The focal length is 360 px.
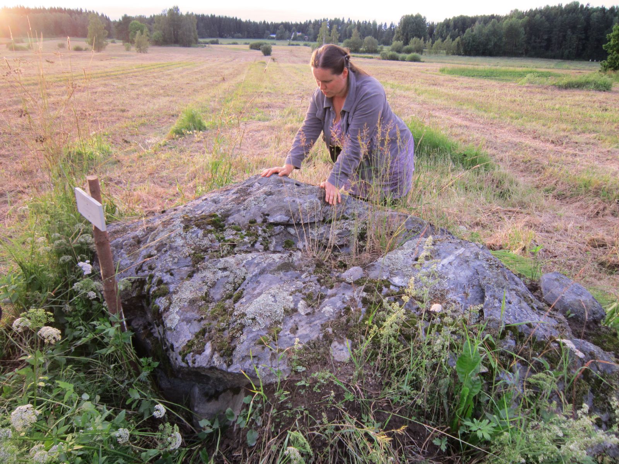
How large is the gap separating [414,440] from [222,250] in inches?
62.0

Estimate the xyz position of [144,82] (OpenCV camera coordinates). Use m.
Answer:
(-8.13, -7.40, 17.64)

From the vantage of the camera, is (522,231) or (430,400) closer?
(430,400)

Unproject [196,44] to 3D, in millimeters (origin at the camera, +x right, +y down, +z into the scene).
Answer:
(-20851, -34728, 66062)

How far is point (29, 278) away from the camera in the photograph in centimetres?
232

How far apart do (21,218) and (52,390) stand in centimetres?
295

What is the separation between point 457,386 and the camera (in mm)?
1617

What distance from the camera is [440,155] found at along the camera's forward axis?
6.40 meters

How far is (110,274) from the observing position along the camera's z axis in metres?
1.96

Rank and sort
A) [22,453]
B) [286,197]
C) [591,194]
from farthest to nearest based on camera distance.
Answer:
[591,194] > [286,197] > [22,453]

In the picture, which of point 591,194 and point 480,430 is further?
point 591,194

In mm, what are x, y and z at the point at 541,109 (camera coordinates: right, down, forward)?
(8124, -4303, 12516)

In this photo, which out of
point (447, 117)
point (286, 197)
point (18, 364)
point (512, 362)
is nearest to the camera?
point (512, 362)

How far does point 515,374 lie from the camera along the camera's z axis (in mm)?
1643

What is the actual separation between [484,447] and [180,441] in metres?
1.30

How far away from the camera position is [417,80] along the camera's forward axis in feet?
72.7

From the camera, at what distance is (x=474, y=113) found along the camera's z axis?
1196 centimetres

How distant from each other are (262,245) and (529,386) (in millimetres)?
1731

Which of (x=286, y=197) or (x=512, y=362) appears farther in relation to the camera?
(x=286, y=197)

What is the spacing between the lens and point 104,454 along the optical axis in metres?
1.51

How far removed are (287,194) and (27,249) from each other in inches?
76.6

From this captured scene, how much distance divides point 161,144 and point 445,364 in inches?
227

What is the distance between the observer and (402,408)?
1.61 meters
